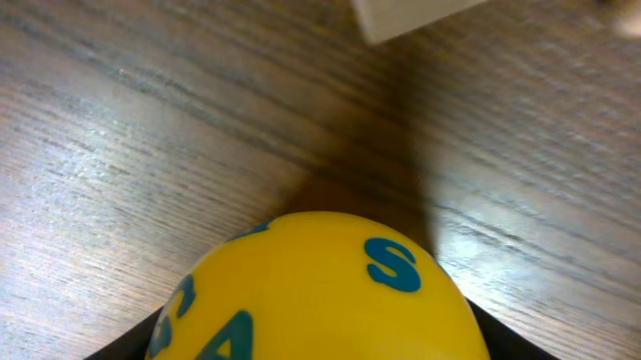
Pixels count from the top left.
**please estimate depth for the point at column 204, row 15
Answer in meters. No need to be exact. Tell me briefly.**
Roughly 0.07 meters.

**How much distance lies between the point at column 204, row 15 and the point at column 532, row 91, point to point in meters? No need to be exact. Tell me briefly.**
Just about 0.07 meters.

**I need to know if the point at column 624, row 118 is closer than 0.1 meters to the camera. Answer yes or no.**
yes

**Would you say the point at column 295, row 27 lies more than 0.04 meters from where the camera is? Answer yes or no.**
yes

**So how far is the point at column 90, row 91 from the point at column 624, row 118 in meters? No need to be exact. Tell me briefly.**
~0.12 meters

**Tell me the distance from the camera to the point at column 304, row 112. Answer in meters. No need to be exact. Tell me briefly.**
Roughly 0.07 meters.

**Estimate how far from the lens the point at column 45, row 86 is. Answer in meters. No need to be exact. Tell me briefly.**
Approximately 0.08 meters.

